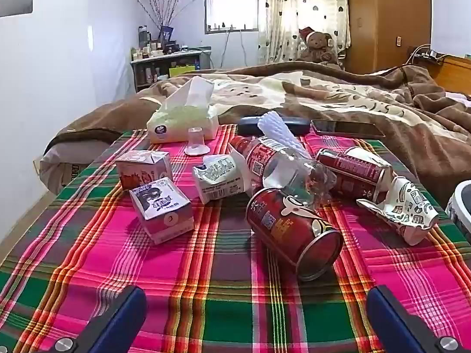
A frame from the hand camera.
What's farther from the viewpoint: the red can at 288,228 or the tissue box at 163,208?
the tissue box
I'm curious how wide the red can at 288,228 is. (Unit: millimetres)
about 46 mm
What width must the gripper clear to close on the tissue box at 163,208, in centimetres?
about 5.3 cm
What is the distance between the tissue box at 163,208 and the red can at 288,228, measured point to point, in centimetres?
about 12.5 cm
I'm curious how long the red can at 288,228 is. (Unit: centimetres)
about 9.5 cm
